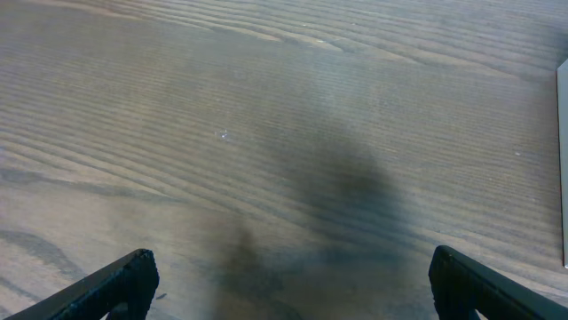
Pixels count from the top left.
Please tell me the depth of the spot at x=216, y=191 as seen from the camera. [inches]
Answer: 8.1 inches.
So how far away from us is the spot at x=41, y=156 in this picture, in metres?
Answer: 0.224 metres.
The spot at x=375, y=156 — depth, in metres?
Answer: 0.218 metres.
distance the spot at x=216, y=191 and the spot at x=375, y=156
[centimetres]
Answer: 12.1 centimetres.
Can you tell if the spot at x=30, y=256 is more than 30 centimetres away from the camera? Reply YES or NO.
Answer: NO.
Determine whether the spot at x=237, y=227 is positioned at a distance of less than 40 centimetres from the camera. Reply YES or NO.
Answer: YES.
